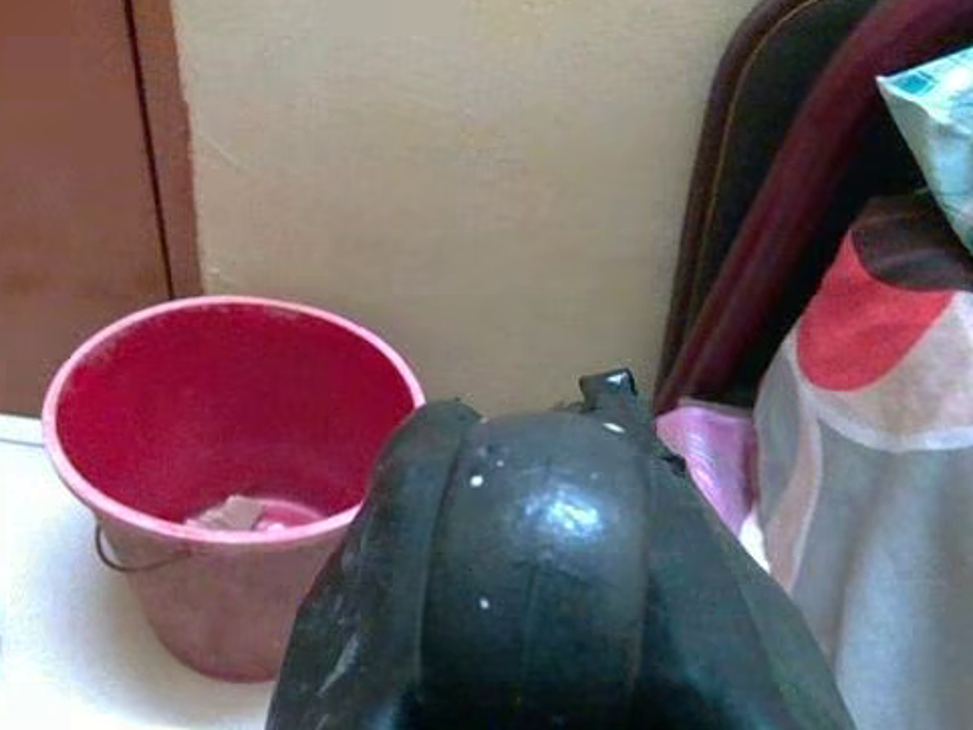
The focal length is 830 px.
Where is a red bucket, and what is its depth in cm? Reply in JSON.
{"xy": [232, 470], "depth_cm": 85.5}
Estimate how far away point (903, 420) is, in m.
0.433
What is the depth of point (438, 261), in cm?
75.7
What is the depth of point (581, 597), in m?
0.058
